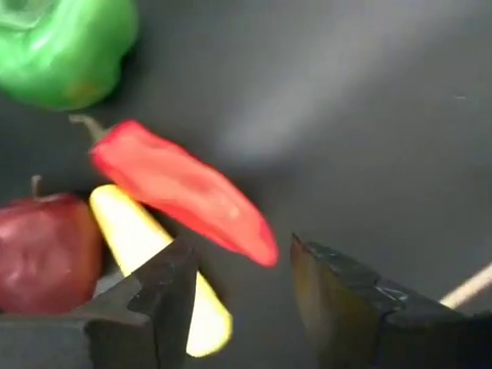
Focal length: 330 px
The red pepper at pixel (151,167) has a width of four centimetres.
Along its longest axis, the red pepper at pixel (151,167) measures thirteen centimetres.
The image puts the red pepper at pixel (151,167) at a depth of nineteen centimetres.
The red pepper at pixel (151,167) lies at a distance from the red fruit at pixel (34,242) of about seven centimetres.
